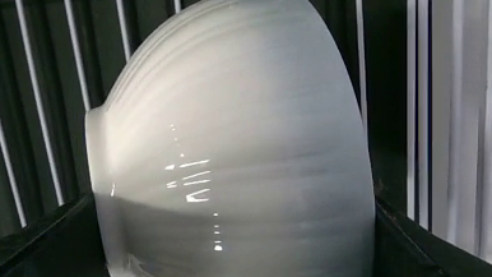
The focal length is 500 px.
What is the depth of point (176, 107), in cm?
12.4
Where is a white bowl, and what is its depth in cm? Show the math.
Location: (228, 143)
Edge pixels: (94, 195), (367, 153)
Size in pixels = sqrt((367 - 94)^2 + (195 - 153)^2) = 276 px
Physical size: about 7.1 cm
Depth = focal length * physical size / size in pixels = 500 * 7.1 / 276 = 12.9 cm
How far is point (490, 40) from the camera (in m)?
0.264
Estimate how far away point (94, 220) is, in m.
0.132
